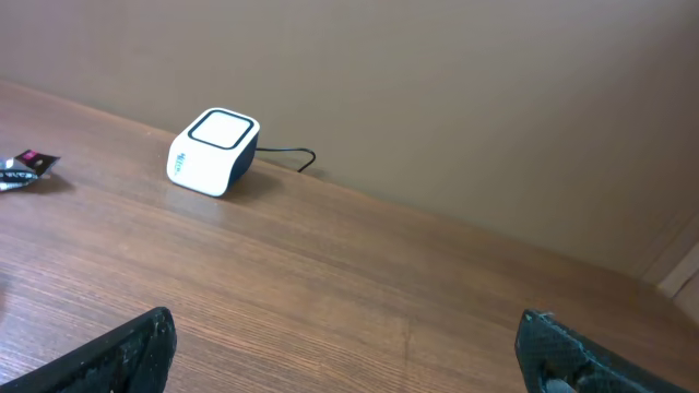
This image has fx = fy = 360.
<question>Work out how far the paler strip at (678, 277) is from the camera's viewpoint.
A: 30 cm
B: 90 cm
C: 62 cm
D: 43 cm</question>
<answer>C</answer>
<question>which is deeper point (511, 306) or the plain tan wall at (437, 76)
A: the plain tan wall at (437, 76)
B: point (511, 306)</question>
<answer>A</answer>
<question>Compared with point (146, 231), is point (642, 129) closer to the camera?
A: Yes
B: No</question>
<answer>B</answer>
<question>Quick one: depth of point (298, 162)?
A: 14 cm
B: 30 cm
C: 65 cm
D: 6 cm</question>
<answer>C</answer>
<question>What is the depth value of point (378, 34)?
A: 55 cm
B: 32 cm</question>
<answer>A</answer>
<question>How far away does point (564, 199) sit from the point where this was shot?
A: 36 cm
B: 61 cm</question>
<answer>B</answer>
<question>So how far away from us is point (213, 46) in this picture?
A: 37 cm
B: 59 cm</question>
<answer>B</answer>
